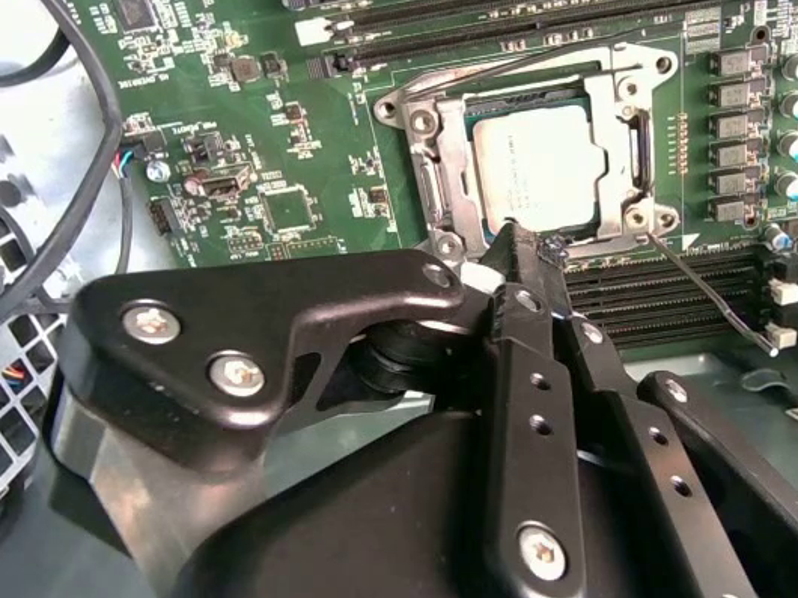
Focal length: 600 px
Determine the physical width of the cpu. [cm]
I'd put it at 4.4 centimeters.
